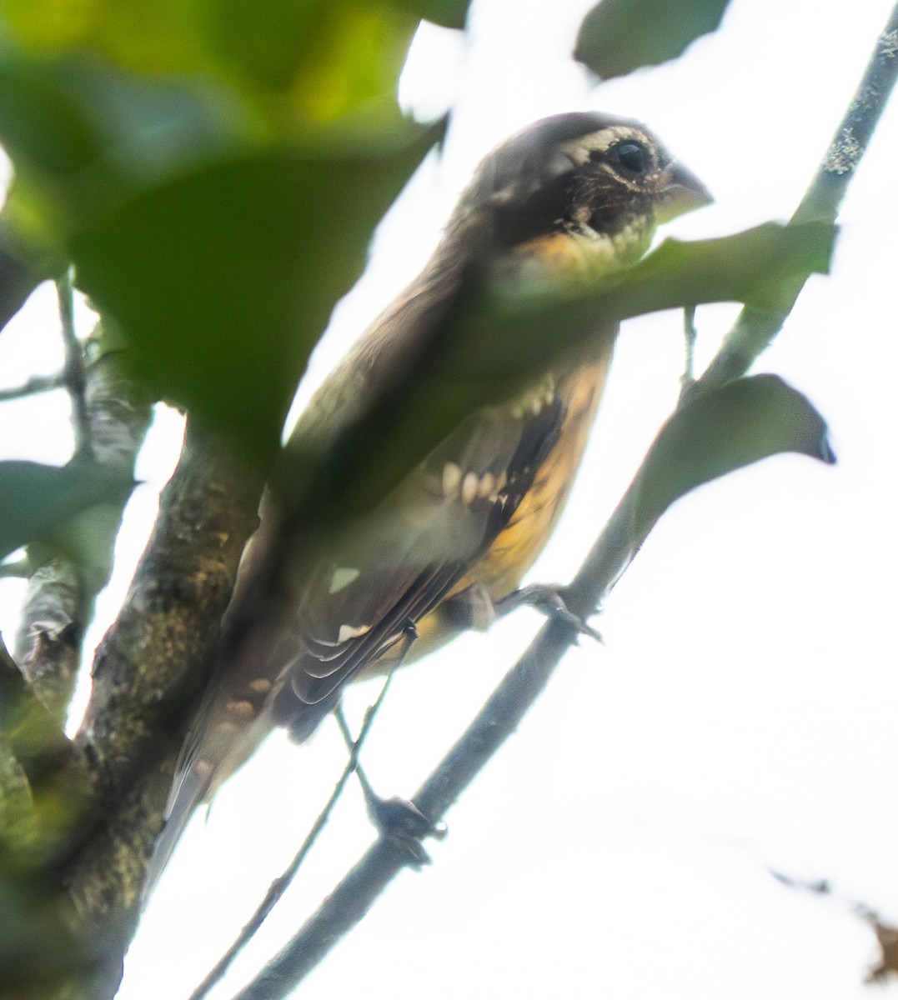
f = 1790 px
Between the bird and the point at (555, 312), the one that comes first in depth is the point at (555, 312).
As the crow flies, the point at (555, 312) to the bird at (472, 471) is 18.3 cm.
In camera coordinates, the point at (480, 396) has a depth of 15.2 cm.
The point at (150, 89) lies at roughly 14.3 cm from the camera.
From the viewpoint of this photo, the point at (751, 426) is 16.0 cm away.
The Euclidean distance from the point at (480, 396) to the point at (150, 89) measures 3.7 cm.
